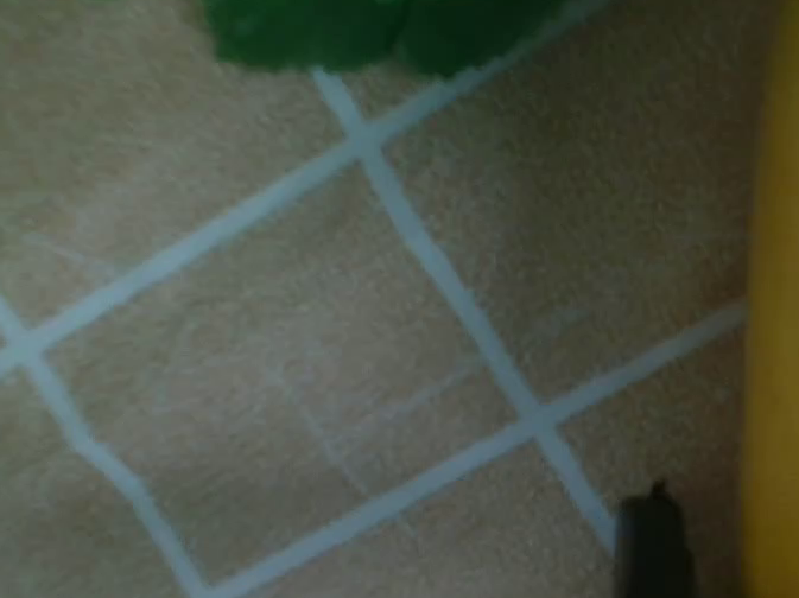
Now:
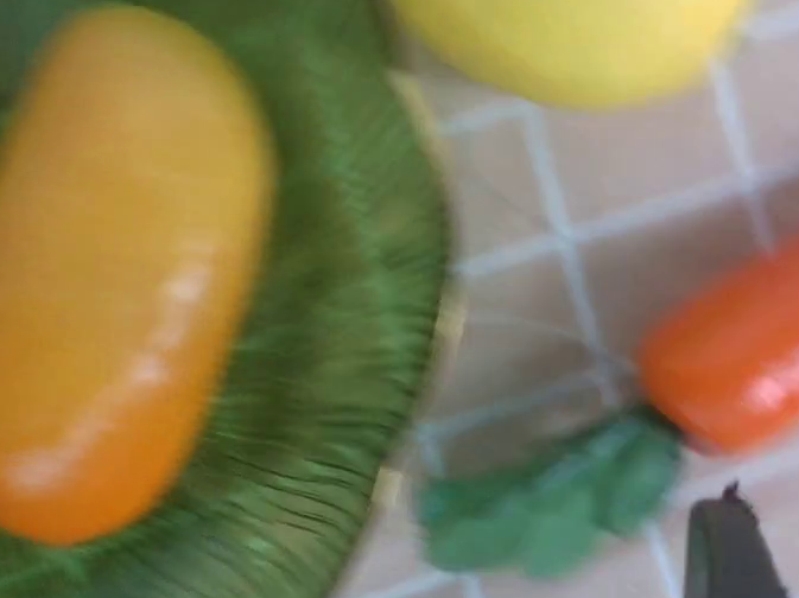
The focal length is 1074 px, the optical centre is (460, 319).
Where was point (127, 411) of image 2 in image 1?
out of view
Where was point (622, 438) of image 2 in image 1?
out of view
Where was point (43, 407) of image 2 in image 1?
out of view
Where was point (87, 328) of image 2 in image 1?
out of view
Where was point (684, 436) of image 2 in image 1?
out of view
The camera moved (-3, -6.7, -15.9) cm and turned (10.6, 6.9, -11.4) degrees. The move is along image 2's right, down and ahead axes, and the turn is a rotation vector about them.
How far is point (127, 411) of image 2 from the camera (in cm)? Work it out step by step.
Match in image 1: out of view, so can't triangulate
Depth ~ 22.3 cm
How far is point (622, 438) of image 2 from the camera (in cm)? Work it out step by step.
Match in image 1: out of view, so can't triangulate
Depth ~ 26.0 cm
